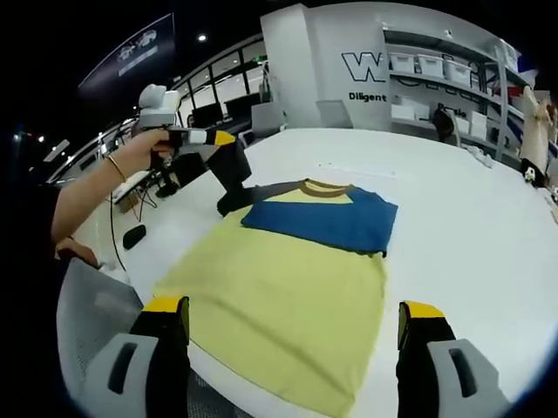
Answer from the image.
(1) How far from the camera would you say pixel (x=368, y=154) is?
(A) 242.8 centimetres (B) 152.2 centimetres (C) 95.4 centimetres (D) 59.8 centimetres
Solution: (D) 59.8 centimetres
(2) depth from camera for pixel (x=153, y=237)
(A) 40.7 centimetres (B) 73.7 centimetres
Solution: (A) 40.7 centimetres
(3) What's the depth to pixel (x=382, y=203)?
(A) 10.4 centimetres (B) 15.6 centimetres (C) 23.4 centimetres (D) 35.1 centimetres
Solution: (D) 35.1 centimetres
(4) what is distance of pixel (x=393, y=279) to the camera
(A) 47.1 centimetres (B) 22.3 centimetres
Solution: (B) 22.3 centimetres
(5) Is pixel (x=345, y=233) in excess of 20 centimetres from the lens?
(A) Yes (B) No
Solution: (A) Yes
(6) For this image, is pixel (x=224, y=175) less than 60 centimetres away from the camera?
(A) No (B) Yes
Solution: (B) Yes
